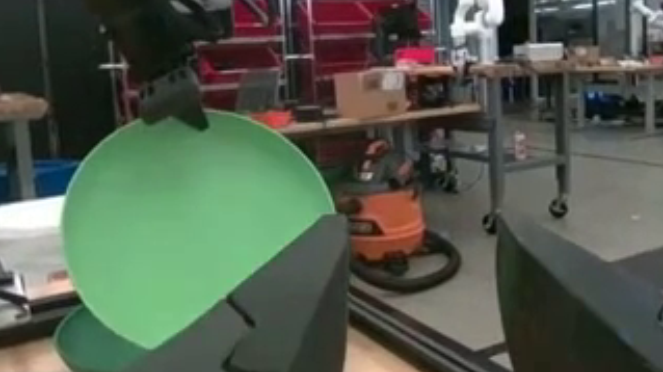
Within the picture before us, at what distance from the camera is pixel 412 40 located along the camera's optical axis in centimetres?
472.0

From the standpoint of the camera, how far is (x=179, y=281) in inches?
23.22

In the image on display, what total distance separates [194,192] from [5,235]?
190.0cm

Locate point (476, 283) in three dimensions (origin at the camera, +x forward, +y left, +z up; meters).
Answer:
(3.174, -0.685, -0.451)

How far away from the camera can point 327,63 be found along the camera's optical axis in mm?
4872

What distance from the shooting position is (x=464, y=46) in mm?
3754

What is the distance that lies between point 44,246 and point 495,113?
2467 mm

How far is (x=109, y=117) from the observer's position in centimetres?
413.0

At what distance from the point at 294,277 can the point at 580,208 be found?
4.397 m

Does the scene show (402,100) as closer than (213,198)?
No

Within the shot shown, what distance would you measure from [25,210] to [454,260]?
1.968 meters

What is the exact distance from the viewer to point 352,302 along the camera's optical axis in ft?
2.326

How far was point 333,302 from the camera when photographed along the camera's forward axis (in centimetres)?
8.4

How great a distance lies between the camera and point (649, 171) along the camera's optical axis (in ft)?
16.451

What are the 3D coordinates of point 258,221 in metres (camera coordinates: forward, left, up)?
(0.629, 0.067, -0.031)

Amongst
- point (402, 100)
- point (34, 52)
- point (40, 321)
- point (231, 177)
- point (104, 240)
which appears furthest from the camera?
point (34, 52)

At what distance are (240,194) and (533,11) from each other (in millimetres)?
5563

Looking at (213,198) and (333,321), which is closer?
(333,321)

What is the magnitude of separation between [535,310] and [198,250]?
0.542 meters

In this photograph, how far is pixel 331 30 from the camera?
487.0 centimetres

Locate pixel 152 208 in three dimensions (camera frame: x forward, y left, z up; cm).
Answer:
(61.2, 16.0, -1.9)

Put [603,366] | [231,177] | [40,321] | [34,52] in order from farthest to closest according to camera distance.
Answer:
[34,52] > [40,321] > [231,177] > [603,366]

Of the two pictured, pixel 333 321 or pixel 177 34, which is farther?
pixel 177 34
